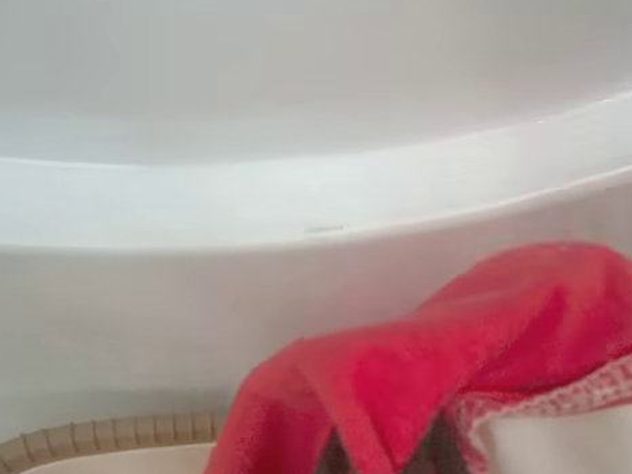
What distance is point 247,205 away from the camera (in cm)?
16.8

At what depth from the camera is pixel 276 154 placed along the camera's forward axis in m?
0.16

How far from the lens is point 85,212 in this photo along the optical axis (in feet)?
0.56

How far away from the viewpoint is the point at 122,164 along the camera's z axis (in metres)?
0.17
